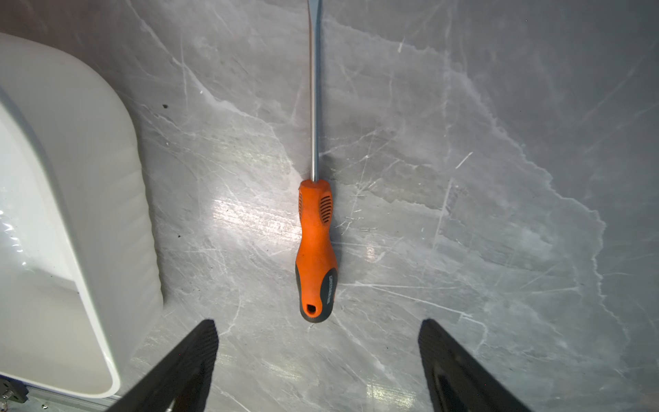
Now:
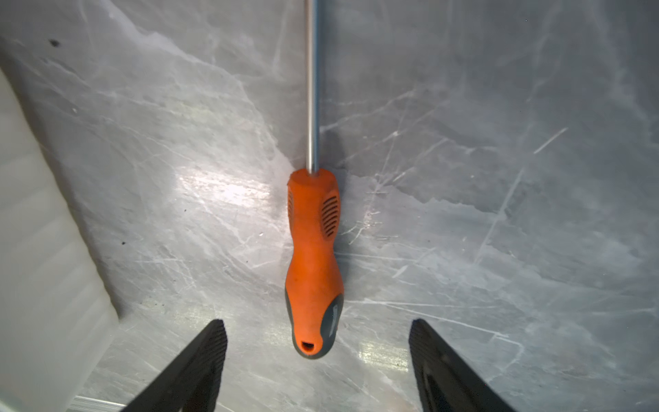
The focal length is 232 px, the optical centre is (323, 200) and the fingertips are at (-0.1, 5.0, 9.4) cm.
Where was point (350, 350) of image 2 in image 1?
[347, 333]
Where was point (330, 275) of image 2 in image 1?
[327, 250]
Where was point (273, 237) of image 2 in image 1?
[287, 230]
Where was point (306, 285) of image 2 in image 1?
[310, 258]
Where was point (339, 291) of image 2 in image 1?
[334, 265]
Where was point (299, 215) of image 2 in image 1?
[305, 207]
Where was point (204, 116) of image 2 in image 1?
[247, 146]
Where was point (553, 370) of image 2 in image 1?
[517, 351]
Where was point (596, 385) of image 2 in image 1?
[557, 367]
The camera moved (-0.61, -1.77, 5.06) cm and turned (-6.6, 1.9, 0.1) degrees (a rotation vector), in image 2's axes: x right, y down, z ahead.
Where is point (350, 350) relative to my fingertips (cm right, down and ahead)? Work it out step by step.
Match in image 1: (347, 333)
Lens distortion: small
Without the rotation = (347, 333) rotated by (6.6, -1.9, -0.1) degrees = (338, 299)
Disparity in y = 299 - 350 = -51 px
Pixels from centre = 299 - 200 = 99 px
Depth = (focal length · move down - pixels from centre · move ahead) / disparity = (232 · (-1.77) - 99 · 5.06) / (-51) = (-410.64 - 500.94) / (-51) = -911.58 / (-51) = 17.9 cm
Right of the camera ≈ 2.1 cm
Down from the camera ≈ 10.9 cm
Offset = (right, down, depth) - fingertips = (2.1, 10.9, 17.9) - (-0.1, 5.0, 9.4) = (2.2, 5.9, 8.5) cm
If I closed now, would that point be between the fingertips? no
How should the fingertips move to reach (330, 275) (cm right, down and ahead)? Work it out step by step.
Match in image 1: (327, 250)
Lens distortion: small
Without the rotation = (327, 250) rotated by (6.6, -1.9, -0.1) degrees = (319, 223)
Disparity in y = 223 - 275 = -52 px
Pixels from centre = 223 - 200 = 23 px
Depth = (focal length · move down - pixels from centre · move ahead) / disparity = (232 · (-1.77) - 23 · 5.06) / (-52) = (-410.64 - 116.38) / (-52) = -527.02 / (-52) = 10.1 cm
Right of the camera ≈ 0.3 cm
Down from the camera ≈ 3.1 cm
Offset = (right, down, depth) - fingertips = (0.3, 3.1, 10.1) - (-0.1, 5.0, 9.4) = (0.4, -1.9, 0.7) cm
If I closed now, would that point be between the fingertips? maybe
